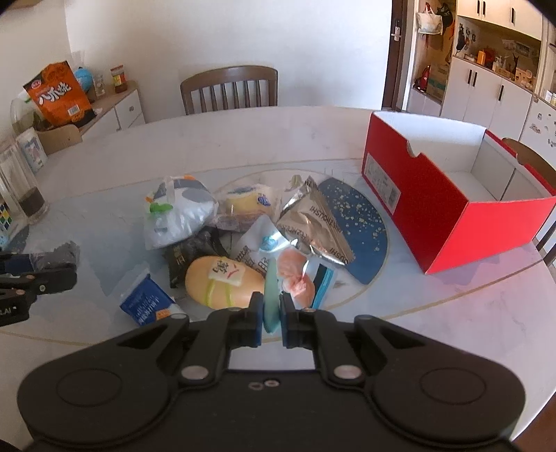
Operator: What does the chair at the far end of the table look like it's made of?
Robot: The chair looks like it's made of wood.
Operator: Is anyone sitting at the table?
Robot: No, nobody is sitting at the table.
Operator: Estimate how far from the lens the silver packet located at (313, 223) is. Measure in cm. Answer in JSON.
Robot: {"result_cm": 23.0}
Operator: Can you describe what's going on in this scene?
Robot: A pale table in a kitchen or dining area holds a pile of assorted packets and wrappers, with an open red box off to the right. Dark gripper parts reach in at the bottom and left, and there are chairs and white cabinets around the room.
